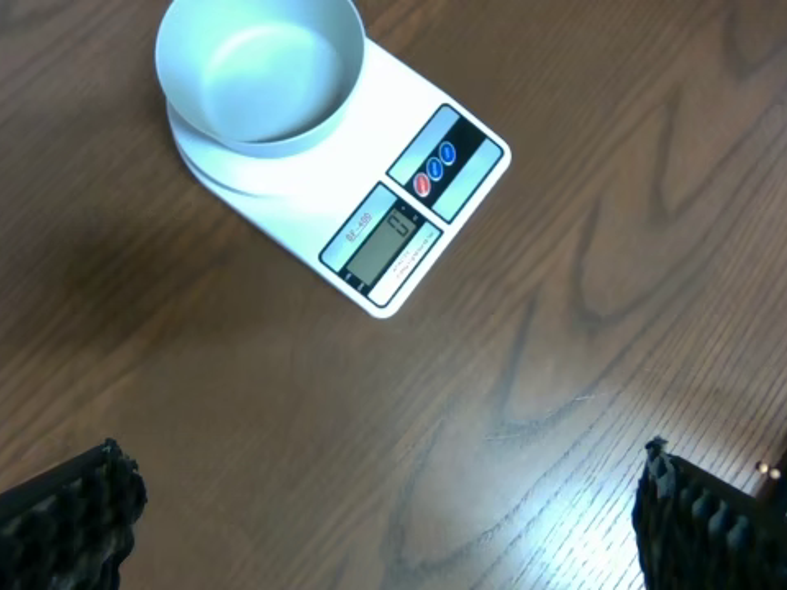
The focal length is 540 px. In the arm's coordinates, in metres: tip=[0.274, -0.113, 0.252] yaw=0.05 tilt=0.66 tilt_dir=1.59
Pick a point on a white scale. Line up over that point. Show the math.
White scale: pixel (364, 204)
Spot straight below the gripper: (381, 427)
Offset right in the image ≈ -0.014 m
Offset up in the image ≈ 0.145 m
Image right, in the arm's axes = (cos(yaw), sin(yaw)) = (cos(0.05), sin(0.05)) = (0.999, 0.050)
Image up, in the arm's axes = (-sin(yaw), cos(yaw)) = (-0.050, 0.999)
Move = offset right × image right + offset up × image up = -0.014 × (0.999, 0.050) + 0.145 × (-0.050, 0.999) = (-0.021, 0.144) m
Goal = tip + move = (0.274, -0.113) + (-0.021, 0.144) = (0.253, 0.031) m
Length of the move = √((-0.021)² + 0.144²) = 0.146 m
Lined up before the move (within 0.02 m)? 0.146 ≥ 0.02, so no
